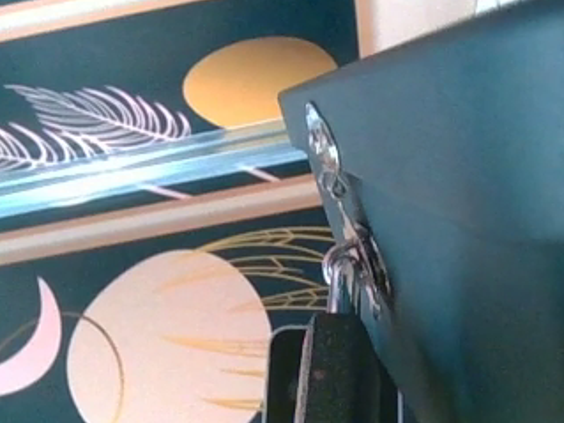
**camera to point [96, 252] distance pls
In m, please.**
I'd say 0.885 metres.

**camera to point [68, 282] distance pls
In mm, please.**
That's 875 millimetres.

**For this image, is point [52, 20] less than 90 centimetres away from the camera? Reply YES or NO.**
YES

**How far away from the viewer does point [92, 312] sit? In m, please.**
Depth: 0.854 metres.

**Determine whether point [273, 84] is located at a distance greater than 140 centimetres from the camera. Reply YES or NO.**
NO

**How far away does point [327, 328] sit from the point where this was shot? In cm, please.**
Somewhere near 10.5 centimetres.

